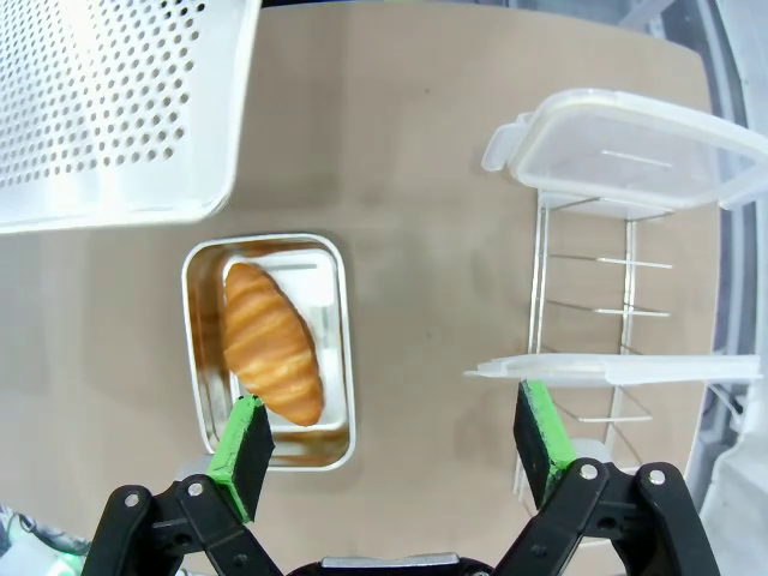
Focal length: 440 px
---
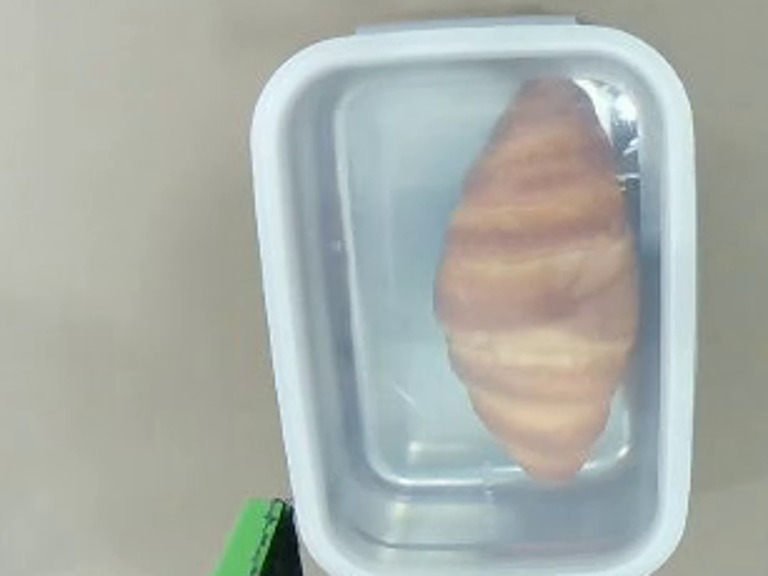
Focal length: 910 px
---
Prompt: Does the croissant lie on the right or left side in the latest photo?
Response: right

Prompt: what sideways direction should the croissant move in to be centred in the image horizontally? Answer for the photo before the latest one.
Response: right

